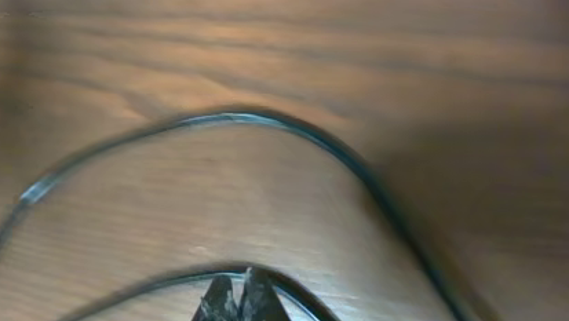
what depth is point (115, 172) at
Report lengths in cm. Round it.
Approx. 20 cm.
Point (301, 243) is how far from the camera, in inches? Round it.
Approx. 7 in.
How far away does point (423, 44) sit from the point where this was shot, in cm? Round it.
Approx. 17 cm.
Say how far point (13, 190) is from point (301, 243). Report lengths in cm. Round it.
Approx. 15 cm.
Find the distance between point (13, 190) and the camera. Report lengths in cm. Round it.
Approx. 21 cm.
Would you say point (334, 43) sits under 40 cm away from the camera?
Yep.
